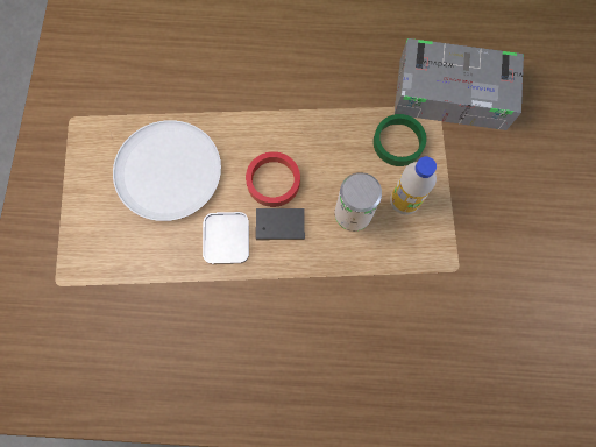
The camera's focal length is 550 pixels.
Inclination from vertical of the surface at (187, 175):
90°
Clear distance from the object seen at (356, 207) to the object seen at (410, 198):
38 mm
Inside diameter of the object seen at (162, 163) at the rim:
188 mm
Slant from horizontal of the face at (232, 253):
0°
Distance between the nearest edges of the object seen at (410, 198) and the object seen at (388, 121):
38 mm
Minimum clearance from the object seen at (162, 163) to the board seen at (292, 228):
79 mm
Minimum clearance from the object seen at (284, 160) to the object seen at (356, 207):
73 mm
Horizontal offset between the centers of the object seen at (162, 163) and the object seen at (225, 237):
165 mm
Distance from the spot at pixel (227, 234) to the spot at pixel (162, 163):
180 mm
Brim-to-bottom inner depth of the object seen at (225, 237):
8 mm
